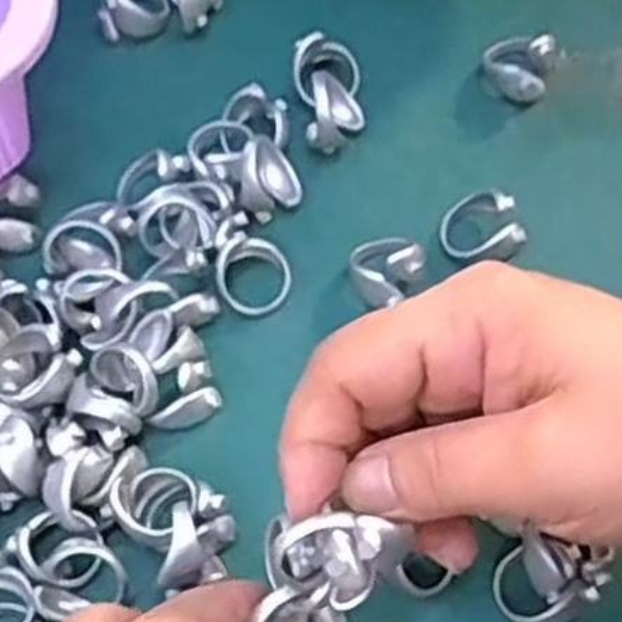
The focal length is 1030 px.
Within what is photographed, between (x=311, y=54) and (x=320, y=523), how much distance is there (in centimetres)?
20.4

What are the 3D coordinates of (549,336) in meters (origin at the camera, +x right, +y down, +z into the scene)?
(0.052, 0.006, 0.223)

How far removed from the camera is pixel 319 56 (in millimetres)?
393

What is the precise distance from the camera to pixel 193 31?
0.408 m

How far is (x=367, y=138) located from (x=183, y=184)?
71 mm

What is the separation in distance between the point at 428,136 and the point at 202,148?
0.081 m

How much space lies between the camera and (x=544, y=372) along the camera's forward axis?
0.221m

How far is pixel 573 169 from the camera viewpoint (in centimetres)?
37.2

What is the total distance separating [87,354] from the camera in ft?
1.085

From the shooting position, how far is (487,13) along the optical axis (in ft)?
1.326

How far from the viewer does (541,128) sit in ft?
1.248

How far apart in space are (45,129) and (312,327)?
0.130 m

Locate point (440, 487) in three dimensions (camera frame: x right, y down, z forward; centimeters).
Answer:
(3.0, 4.1, 23.3)

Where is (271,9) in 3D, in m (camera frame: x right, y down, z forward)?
(-0.014, -0.112, 0.414)

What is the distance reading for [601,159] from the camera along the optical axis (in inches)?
14.67

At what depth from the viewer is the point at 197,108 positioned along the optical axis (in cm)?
39.7
